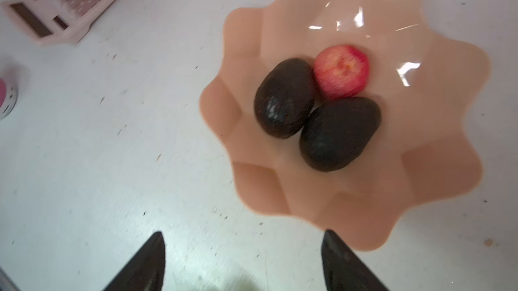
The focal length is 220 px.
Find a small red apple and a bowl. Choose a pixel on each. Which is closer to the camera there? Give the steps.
Small red apple: at (342, 67), depth ≈ 22.8 cm
Bowl: at (418, 164), depth ≈ 20.5 cm
Compare the depths: 20.5 < 22.8
Closer to the camera: bowl
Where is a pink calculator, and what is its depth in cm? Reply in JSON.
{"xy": [55, 15], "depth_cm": 34.7}
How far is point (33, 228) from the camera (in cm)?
29.6
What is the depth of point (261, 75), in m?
0.277
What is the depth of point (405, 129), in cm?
22.7
